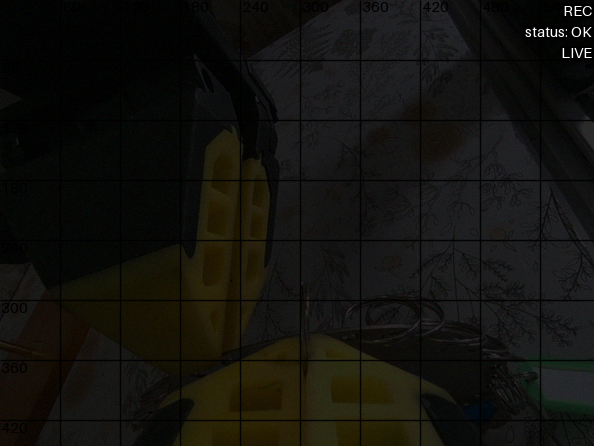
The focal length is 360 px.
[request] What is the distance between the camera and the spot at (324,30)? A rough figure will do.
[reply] The distance between the camera and the spot at (324,30) comes out to 0.49 m.
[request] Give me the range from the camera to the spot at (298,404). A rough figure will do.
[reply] Along the camera's viewing axis, the spot at (298,404) is 0.06 m out.
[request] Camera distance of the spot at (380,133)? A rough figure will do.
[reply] Along the camera's viewing axis, the spot at (380,133) is 0.32 m out.
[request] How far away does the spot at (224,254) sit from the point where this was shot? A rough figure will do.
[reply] In this image, the depth of the spot at (224,254) is roughly 0.09 m.
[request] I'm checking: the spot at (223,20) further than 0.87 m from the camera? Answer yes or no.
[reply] No
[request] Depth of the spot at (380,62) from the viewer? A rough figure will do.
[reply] The z-distance from the camera to the spot at (380,62) is 0.38 m.
